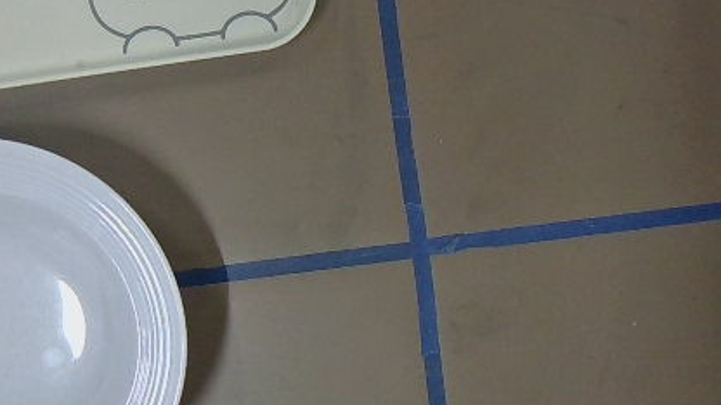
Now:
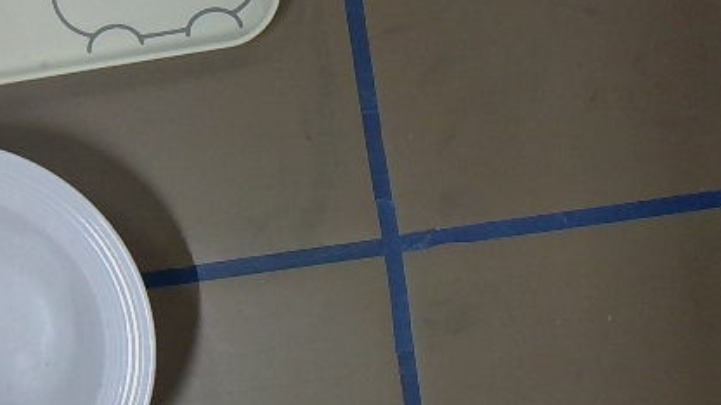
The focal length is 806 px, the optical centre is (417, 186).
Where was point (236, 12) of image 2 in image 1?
[271, 16]
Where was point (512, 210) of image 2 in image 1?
[539, 215]
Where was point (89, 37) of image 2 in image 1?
[124, 38]
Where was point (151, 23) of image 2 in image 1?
[187, 25]
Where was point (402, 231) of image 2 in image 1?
[431, 234]
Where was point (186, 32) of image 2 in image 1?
[221, 34]
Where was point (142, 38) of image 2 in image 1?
[178, 40]
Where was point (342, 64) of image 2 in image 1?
[374, 69]
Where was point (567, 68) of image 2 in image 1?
[597, 76]
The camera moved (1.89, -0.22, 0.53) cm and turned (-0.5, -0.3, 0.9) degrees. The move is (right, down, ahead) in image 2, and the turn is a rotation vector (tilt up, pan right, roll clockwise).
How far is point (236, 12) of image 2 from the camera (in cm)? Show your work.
Match in image 1: (271, 16)
Lens distortion: small
Corrected for the turn = (271, 16) rotated by (0.5, 0.3, -0.9) degrees = (272, 11)
Disparity in x = 272 - 236 = 36 px
Pixels from centre = 272 - 417 = -145 px
Depth = (focal length * move right - pixels from centre * move ahead) / disparity = (806 * 1.89 - (-145) * 0.53) / 36 = (1523.34 - (-76.85)) / 36 = 1600.19 / 36 = 44.4 cm
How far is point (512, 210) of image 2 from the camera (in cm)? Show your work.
Match in image 1: (539, 215)
Lens distortion: small
Corrected for the turn = (539, 215) rotated by (0.5, 0.3, -0.9) degrees = (544, 206)
Disparity in x = 544 - 512 = 32 px
Pixels from centre = 544 - 417 = 127 px
Depth = (focal length * move right - pixels from centre * move ahead) / disparity = (806 * 1.89 - 127 * 0.53) / 32 = (1523.34 - 67.31) / 32 = 1456.03 / 32 = 45.5 cm
